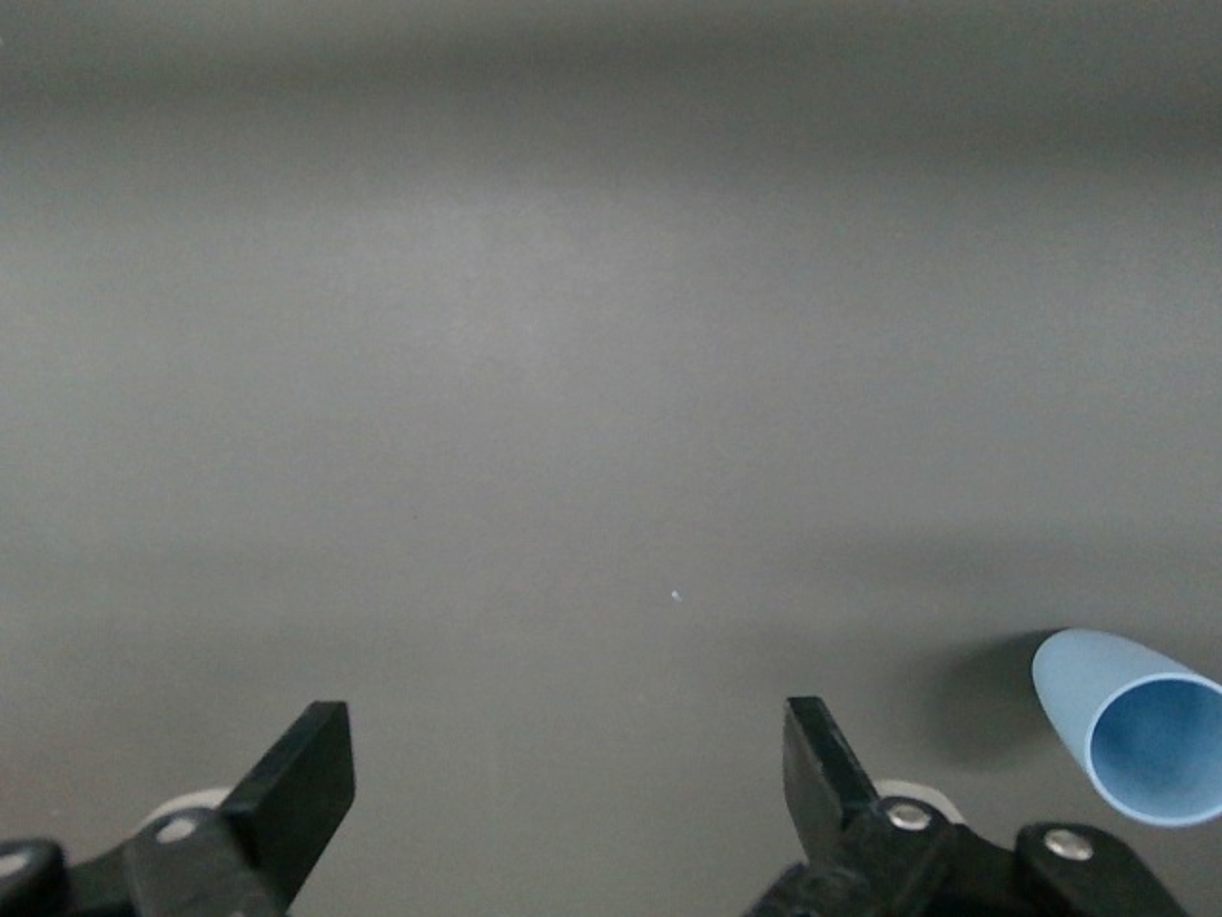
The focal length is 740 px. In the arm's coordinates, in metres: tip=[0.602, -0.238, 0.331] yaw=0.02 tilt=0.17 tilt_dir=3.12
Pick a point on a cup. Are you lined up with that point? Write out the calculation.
Cup: pixel (1135, 715)
Going straight down, the gripper lands at: (685, 518)
Gap right in the picture ~ 0.271 m
Gap up in the picture ~ -0.115 m
Picture right, in the arm's axes = (cos(yaw), sin(yaw)) = (cos(0.02), sin(0.02)) = (1.000, 0.020)
Picture up, in the arm's axes = (-sin(yaw), cos(yaw)) = (-0.020, 1.000)
Move = gap right * picture right + gap up * picture up = 0.271 * (1.000, 0.020) + (-0.115) * (-0.020, 1.000) = (0.273, -0.110) m
New position = tip + move = (0.602, -0.238) + (0.273, -0.110) = (0.875, -0.348) m
Distance to move = sqrt(0.273**2 + (-0.110)**2) = 0.294 m
Lined up (within 0.02 m)? 0.294 >= 0.02, so no
